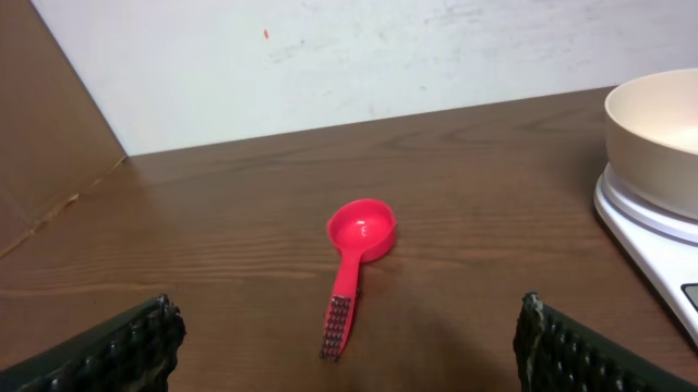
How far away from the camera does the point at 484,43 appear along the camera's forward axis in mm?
519

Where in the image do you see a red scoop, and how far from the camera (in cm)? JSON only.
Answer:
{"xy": [360, 235], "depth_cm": 35.3}

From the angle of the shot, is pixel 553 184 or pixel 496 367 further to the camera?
pixel 553 184

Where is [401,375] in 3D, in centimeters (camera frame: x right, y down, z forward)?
(3.3, 12.1, 23.9)

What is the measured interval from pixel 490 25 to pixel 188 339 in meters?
0.54

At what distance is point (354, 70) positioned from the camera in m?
0.56

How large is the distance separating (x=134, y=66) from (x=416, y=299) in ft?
1.95

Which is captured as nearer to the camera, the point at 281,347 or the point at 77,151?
the point at 281,347

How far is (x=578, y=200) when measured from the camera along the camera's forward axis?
34.7cm

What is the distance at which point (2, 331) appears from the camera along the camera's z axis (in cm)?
34.9

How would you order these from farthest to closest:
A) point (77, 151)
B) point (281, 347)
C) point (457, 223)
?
1. point (77, 151)
2. point (457, 223)
3. point (281, 347)

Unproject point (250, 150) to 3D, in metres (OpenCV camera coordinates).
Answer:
(-0.173, -0.077, 0.600)

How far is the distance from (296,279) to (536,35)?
47.9 cm

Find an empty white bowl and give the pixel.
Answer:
(657, 137)

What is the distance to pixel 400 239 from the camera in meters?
0.35

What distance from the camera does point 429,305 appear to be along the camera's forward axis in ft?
0.92

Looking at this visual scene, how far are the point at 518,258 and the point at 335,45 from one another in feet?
1.34

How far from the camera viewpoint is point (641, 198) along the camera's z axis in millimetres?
271

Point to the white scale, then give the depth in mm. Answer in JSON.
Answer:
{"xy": [649, 235], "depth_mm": 269}

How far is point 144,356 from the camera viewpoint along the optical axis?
7.8 centimetres
